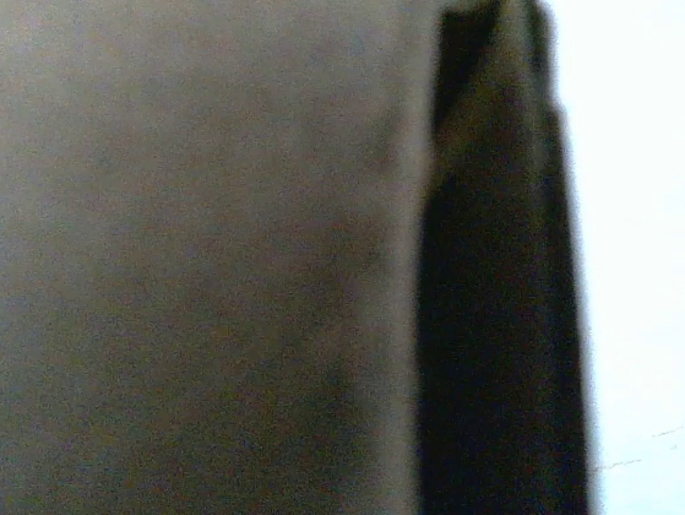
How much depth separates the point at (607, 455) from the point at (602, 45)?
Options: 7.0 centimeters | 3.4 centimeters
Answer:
7.0 centimeters
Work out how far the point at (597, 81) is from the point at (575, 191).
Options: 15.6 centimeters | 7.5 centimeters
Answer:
7.5 centimeters
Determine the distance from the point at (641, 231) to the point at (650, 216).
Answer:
1.0 centimeters
